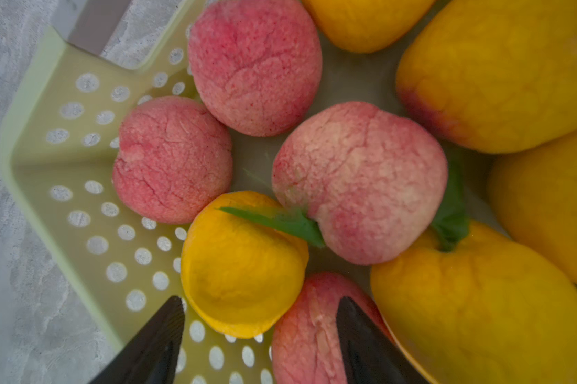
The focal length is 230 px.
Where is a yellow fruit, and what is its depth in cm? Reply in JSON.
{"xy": [243, 264], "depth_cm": 9.8}
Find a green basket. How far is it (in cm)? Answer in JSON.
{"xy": [64, 157], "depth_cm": 11.5}
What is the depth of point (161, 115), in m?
0.112
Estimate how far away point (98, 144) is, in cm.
12.3
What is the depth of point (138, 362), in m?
0.064
